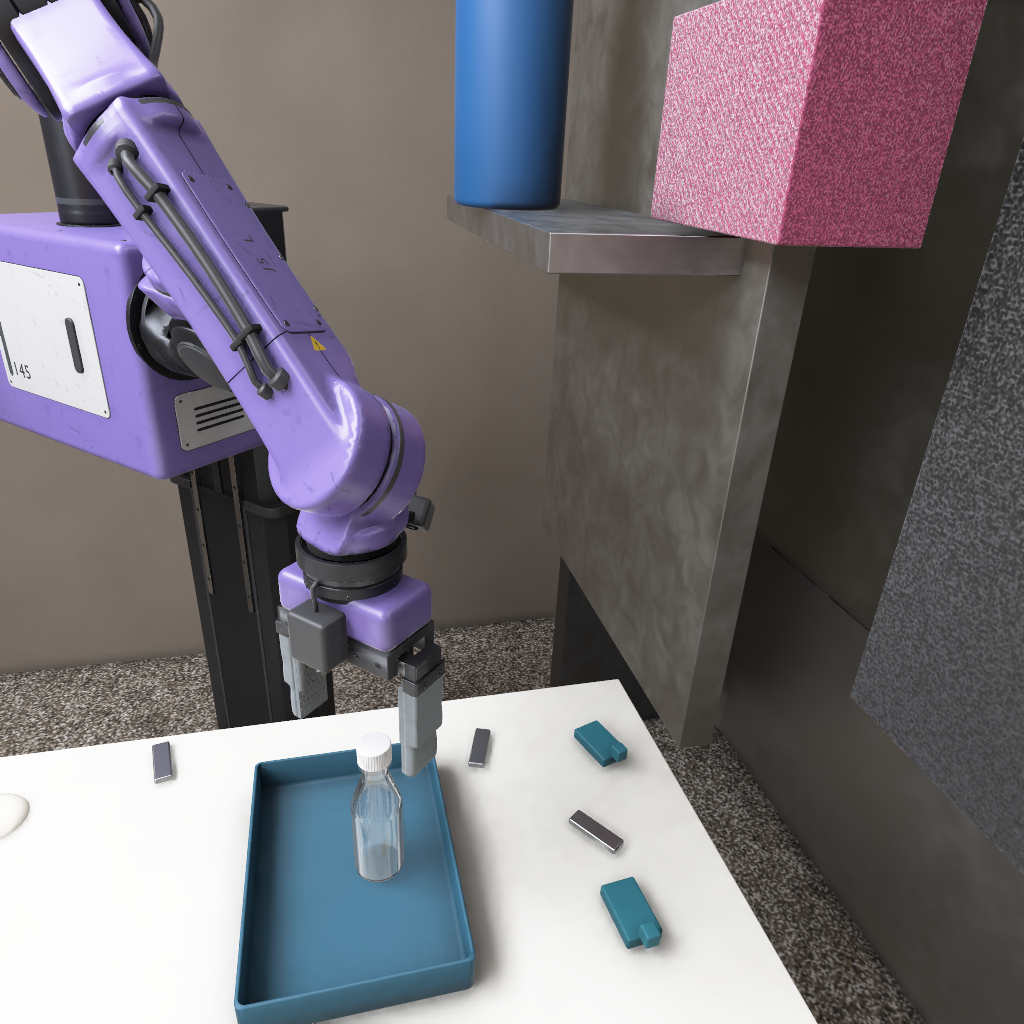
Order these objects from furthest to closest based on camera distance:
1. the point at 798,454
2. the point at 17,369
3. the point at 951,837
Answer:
1. the point at 798,454
2. the point at 951,837
3. the point at 17,369

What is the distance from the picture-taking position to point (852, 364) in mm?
1315

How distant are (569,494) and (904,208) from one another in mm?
873

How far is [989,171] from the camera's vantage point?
1.024m

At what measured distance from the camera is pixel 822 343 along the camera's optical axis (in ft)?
4.562

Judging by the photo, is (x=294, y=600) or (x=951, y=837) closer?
(x=294, y=600)

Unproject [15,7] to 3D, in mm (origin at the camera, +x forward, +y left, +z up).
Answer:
(423, 286, 290)

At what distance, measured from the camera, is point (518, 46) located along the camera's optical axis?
895 millimetres

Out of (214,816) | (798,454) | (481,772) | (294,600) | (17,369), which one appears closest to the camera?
(294,600)

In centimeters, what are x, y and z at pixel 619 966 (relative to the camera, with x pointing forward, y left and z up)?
(54.5, -8.0, -33.7)

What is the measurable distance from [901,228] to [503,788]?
0.607m

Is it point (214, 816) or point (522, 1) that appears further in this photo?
point (522, 1)

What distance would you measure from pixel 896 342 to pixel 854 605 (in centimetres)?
47.2

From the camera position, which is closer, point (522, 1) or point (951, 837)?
point (522, 1)

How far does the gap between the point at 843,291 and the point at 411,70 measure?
1002mm

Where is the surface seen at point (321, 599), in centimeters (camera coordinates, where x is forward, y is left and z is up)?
(46.1, 11.9, -5.5)

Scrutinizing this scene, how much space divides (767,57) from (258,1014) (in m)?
0.800

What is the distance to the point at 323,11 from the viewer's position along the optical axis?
58.33 inches

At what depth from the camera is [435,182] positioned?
1.668 meters

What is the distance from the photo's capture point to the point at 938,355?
113.0cm

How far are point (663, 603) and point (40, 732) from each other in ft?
5.134

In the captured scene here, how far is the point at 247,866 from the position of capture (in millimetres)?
568

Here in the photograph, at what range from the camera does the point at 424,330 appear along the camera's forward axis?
1807mm
